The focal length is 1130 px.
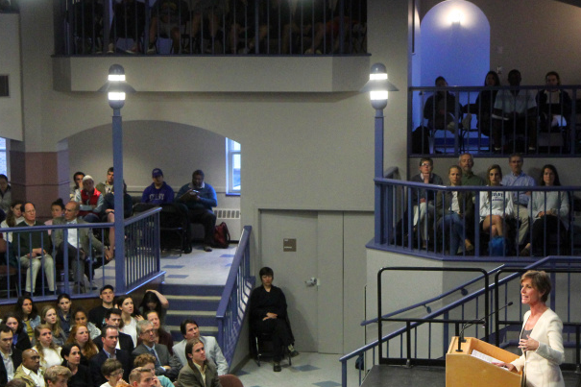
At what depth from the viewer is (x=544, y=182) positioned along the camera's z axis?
1284 cm

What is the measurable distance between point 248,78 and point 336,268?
270 cm

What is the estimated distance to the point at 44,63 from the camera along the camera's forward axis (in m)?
14.6

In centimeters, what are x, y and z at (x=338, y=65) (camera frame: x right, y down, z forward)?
(59, -157, 1392)

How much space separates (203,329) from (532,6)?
675cm

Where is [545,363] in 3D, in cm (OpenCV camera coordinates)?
(137, 91, 608)

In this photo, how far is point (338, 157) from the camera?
14344 mm

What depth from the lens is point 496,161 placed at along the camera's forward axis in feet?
44.5

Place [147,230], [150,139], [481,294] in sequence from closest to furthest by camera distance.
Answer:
1. [481,294]
2. [147,230]
3. [150,139]

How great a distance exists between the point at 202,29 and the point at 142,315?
419 centimetres

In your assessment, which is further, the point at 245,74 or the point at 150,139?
the point at 150,139

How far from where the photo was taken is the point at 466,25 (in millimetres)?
16840

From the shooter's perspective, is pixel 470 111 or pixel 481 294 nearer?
pixel 481 294

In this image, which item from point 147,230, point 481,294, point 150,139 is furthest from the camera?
point 150,139

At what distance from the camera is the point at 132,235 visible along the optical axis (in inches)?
500

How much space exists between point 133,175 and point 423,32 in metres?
4.93

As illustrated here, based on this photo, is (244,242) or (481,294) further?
(244,242)

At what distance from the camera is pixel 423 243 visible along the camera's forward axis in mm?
12122

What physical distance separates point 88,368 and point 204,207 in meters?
6.33

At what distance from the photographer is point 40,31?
14.5 meters

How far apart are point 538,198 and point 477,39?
17.6 feet

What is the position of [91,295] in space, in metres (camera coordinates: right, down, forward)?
(-2.16, 1.11, 12.16)

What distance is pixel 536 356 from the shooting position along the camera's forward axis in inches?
241
